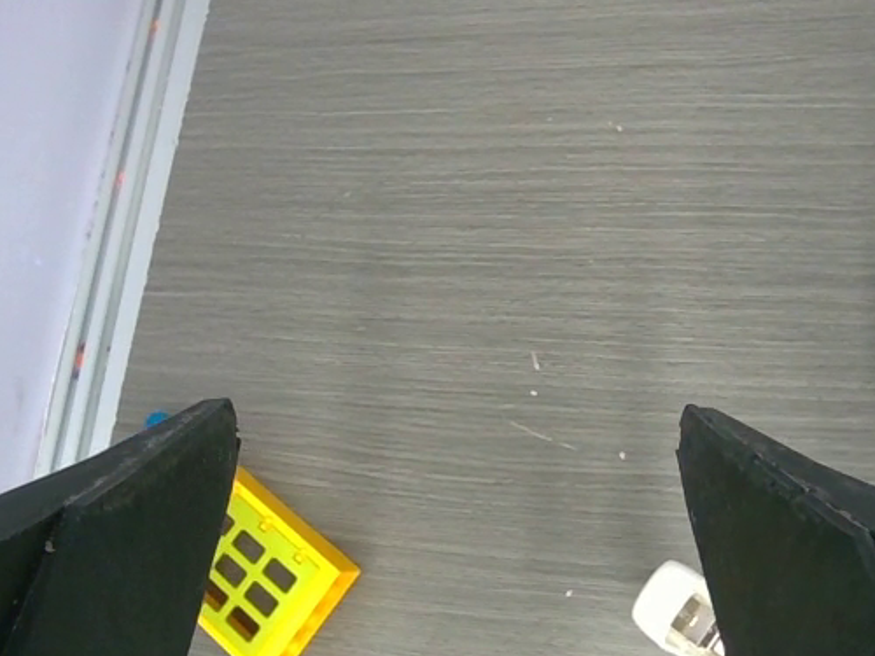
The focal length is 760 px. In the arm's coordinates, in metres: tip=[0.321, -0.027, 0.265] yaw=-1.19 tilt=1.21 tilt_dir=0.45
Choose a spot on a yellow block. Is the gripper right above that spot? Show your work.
Yellow block: pixel (280, 579)
Spot straight below the gripper: (544, 523)
Offset right in the image ≈ -0.126 m
Offset up in the image ≈ -0.027 m
Image right, in the arm's axes = (cos(yaw), sin(yaw)) = (cos(-1.19), sin(-1.19)) = (0.372, -0.928)
Image up, in the arm's axes = (-sin(yaw), cos(yaw)) = (0.928, 0.372)
Move = offset right × image right + offset up × image up = -0.126 × (0.372, -0.928) + (-0.027) × (0.928, 0.372) = (-0.072, 0.107) m
Goal = tip + move = (0.321, -0.027) + (-0.072, 0.107) = (0.249, 0.080) m
Distance to move = √((-0.072)² + 0.107²) = 0.129 m
Lined up (within 0.02 m)? 0.129 ≥ 0.02, so no
